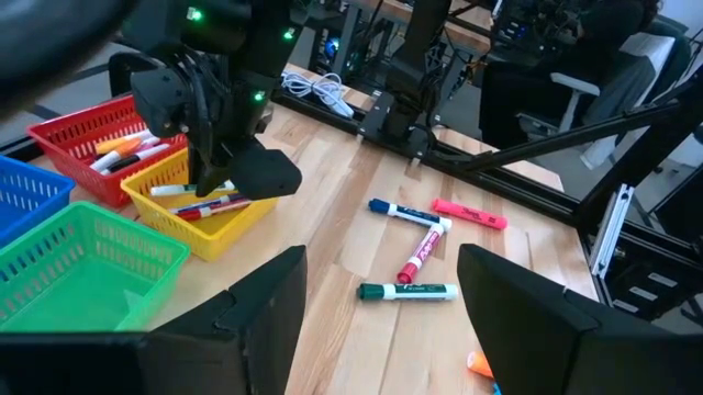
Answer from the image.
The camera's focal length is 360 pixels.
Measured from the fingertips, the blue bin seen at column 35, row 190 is 379 mm away.
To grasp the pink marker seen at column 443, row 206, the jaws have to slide right.
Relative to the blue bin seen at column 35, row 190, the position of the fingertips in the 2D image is lower.
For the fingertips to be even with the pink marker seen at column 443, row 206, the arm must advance 406 mm.
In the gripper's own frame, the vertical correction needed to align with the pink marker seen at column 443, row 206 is 136 mm down.
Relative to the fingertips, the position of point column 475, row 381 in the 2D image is lower.
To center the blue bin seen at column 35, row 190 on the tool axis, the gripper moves 309 mm left and 48 mm down.
